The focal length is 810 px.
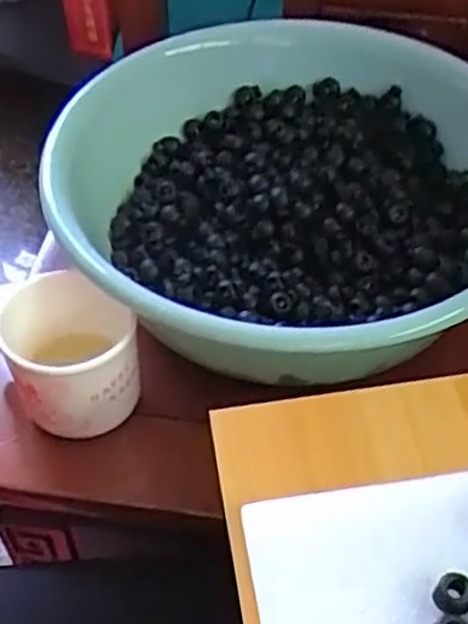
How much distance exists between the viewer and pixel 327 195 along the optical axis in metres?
0.588

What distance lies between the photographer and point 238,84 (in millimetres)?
685

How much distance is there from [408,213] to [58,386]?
0.966 ft

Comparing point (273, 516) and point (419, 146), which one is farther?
point (419, 146)

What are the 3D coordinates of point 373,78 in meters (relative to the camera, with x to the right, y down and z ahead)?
(0.113, -0.187, 0.685)

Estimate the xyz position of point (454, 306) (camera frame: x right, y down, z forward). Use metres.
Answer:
(0.120, -0.002, 0.444)

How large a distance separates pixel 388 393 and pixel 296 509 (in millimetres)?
93

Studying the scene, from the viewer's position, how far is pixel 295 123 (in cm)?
66.8

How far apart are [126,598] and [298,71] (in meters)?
0.452

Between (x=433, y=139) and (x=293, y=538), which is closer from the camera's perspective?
(x=293, y=538)

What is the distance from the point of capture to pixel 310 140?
655 mm

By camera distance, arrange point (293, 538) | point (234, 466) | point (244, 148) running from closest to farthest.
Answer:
point (293, 538), point (234, 466), point (244, 148)

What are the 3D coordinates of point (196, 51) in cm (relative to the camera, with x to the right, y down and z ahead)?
(-2.9, -20.2, 67.0)

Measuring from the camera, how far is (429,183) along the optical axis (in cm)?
63.6

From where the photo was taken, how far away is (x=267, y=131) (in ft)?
2.143

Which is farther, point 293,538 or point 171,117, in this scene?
point 171,117

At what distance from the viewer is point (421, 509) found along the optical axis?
13.00 inches

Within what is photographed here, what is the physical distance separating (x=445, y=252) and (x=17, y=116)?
1.172m

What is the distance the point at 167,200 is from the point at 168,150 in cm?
6.7

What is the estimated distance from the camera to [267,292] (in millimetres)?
532

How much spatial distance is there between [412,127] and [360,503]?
416 millimetres

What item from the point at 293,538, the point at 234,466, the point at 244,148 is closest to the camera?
the point at 293,538

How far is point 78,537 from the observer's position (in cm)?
50.7
